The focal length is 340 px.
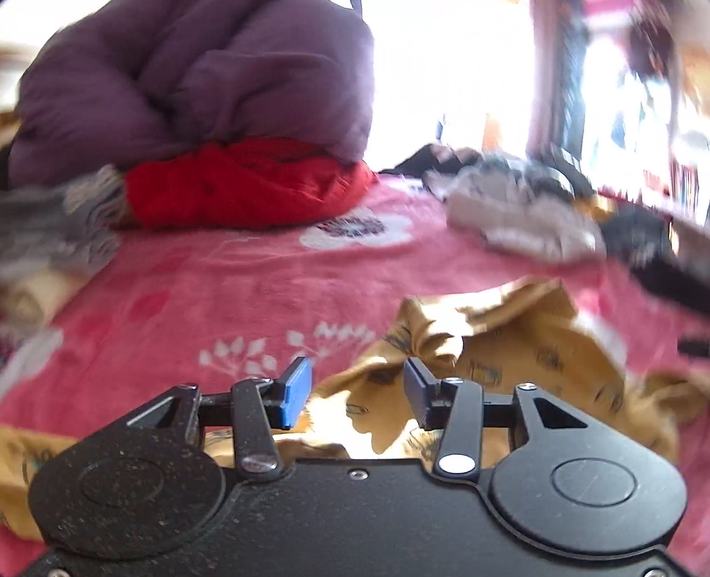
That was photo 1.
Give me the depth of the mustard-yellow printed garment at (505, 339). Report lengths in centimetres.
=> about 28.8 centimeters
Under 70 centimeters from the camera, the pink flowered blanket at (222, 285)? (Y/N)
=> Y
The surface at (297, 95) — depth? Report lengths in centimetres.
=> about 48.2 centimeters
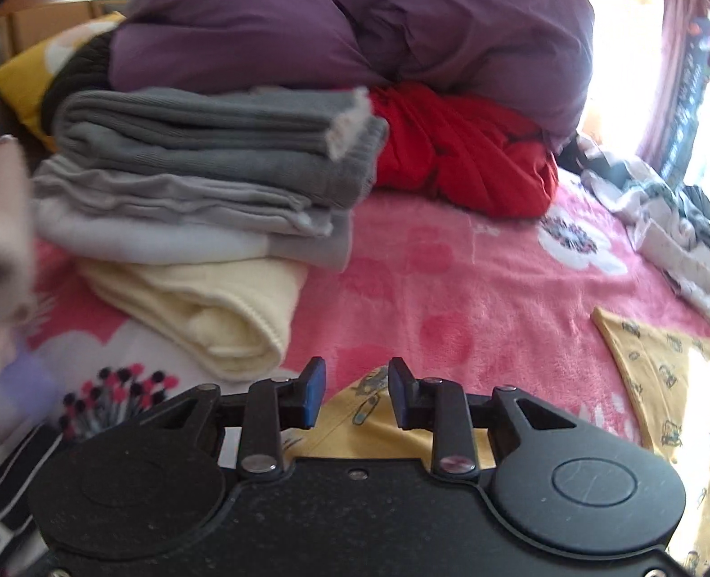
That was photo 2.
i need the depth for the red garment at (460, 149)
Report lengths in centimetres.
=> about 37.2 centimeters
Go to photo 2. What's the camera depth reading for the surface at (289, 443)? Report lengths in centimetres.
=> about 14.8 centimeters
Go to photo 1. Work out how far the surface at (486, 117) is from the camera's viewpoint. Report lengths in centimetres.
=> about 296.6 centimeters
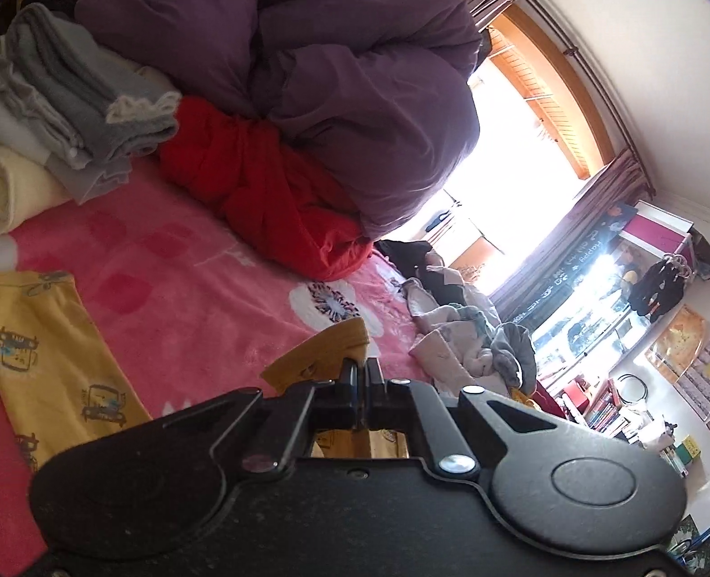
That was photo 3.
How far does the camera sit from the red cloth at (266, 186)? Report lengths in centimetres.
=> about 44.4 centimeters
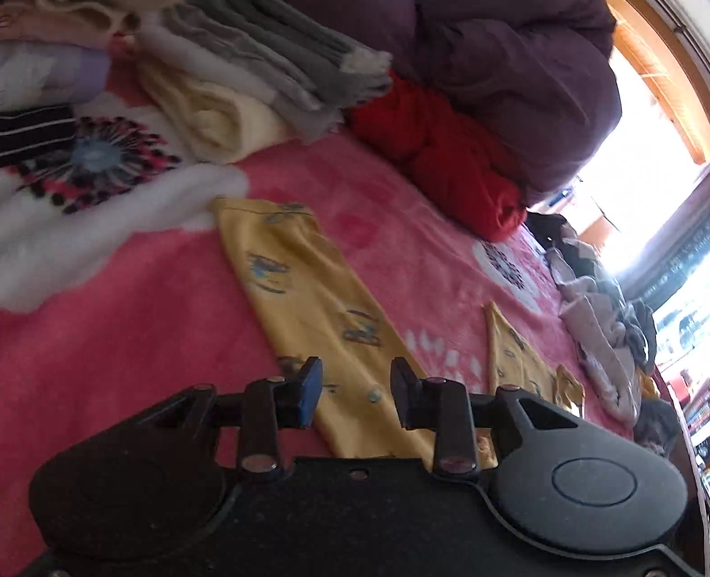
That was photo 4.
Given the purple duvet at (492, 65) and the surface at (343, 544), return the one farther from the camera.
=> the purple duvet at (492, 65)
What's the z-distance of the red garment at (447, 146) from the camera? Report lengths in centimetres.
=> about 45.3 centimeters
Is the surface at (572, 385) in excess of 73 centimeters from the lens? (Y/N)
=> N
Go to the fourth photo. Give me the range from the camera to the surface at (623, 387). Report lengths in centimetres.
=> about 46.6 centimeters
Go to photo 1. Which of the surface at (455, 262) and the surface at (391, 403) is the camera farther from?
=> the surface at (455, 262)
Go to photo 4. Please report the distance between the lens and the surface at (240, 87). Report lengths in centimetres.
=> about 22.3 centimeters
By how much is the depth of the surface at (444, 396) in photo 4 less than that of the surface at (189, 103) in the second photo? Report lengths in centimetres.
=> 7.8 centimeters
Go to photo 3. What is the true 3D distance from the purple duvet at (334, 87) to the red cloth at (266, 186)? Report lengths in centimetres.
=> about 17.6 centimeters
